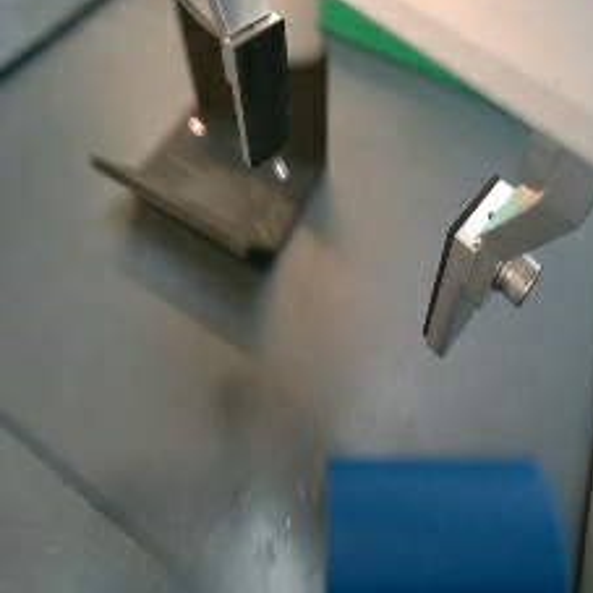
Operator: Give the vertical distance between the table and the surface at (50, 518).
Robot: Its height is 2.2 cm.
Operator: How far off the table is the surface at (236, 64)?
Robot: It's 12.8 cm up.
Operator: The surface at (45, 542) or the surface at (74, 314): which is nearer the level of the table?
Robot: The surface at (74, 314) is lower.
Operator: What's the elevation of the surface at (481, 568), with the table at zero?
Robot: It's 3.4 cm up.
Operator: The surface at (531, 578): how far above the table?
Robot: Its height is 3.2 cm.
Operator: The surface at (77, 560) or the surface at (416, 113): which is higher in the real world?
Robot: The surface at (77, 560) is higher.
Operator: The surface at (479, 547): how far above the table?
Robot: It's 3.6 cm up.
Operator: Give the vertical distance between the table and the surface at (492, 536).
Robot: Its height is 3.6 cm.
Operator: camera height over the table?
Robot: The camera is at 21.5 cm.
